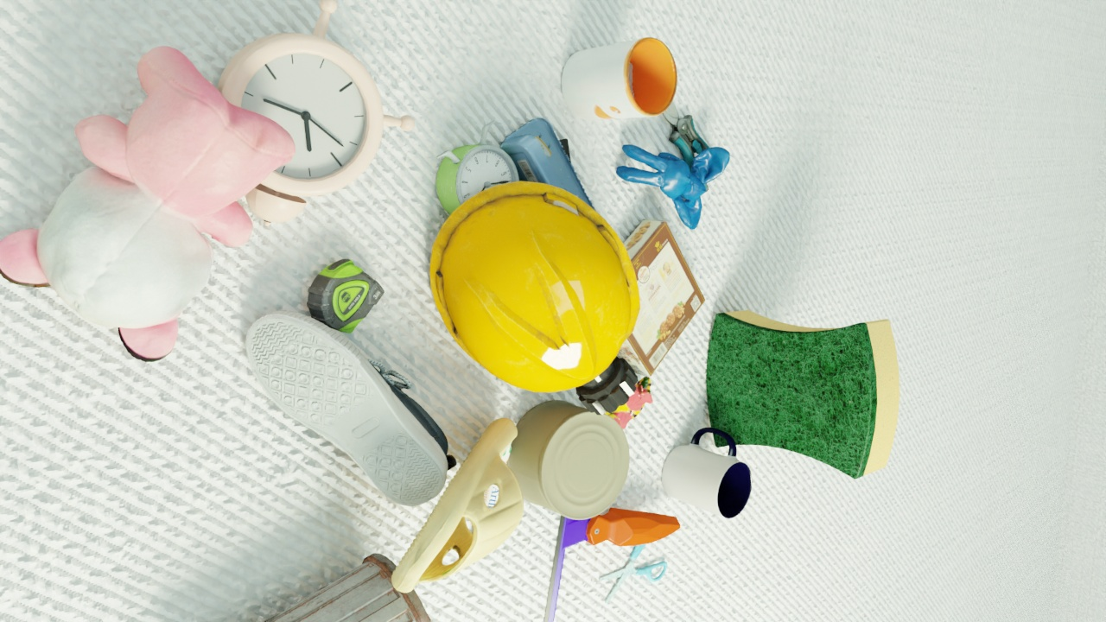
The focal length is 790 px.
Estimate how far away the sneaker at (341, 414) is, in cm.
74.1
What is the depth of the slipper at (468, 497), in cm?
77.4
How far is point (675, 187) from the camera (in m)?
0.971
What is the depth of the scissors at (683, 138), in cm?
104.8
